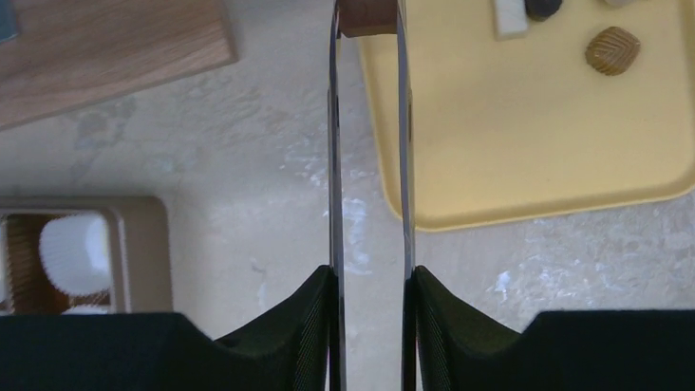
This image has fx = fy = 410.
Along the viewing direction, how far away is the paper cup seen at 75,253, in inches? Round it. Close to 13 in.
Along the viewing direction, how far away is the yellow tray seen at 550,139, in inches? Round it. Close to 11 in.
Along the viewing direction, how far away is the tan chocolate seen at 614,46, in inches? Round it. Close to 10 in.
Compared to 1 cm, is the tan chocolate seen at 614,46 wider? Yep.
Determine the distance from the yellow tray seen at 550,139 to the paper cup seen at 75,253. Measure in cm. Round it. It comes to 38 cm.
